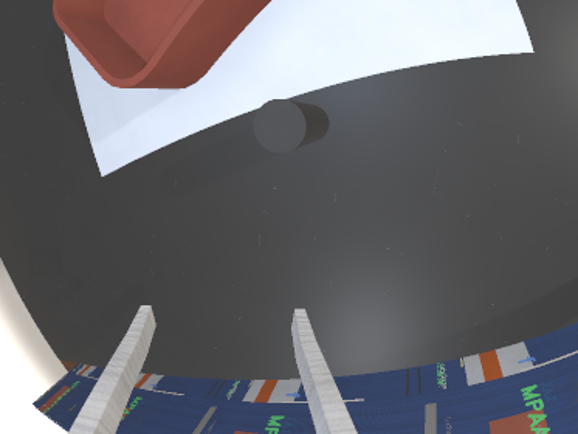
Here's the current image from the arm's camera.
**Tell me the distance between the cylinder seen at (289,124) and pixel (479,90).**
approx. 15.0 centimeters

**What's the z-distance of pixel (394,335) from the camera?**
approx. 25.8 centimeters

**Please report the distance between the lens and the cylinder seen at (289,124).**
approx. 15.1 centimeters

